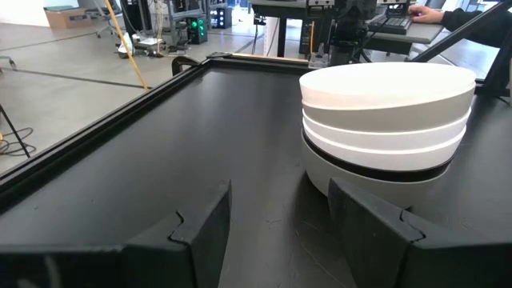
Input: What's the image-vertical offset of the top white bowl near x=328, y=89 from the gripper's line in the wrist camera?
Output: up by 1.0 inches
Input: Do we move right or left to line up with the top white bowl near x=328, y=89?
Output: right
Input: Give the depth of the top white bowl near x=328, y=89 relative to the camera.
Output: 8.6 inches
